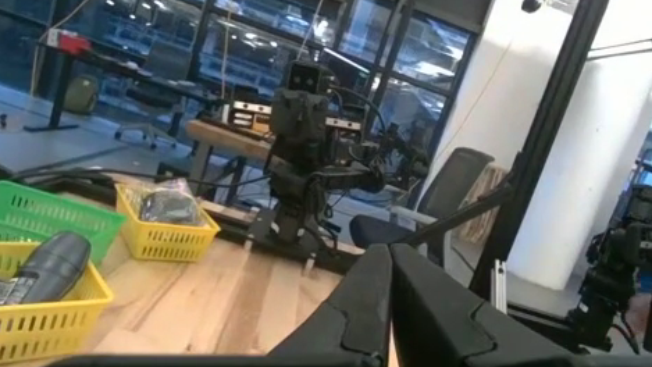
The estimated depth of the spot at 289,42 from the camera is 4.38 m.
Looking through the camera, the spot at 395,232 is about 2.33 m away.
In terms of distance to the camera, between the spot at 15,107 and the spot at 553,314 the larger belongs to the spot at 15,107.
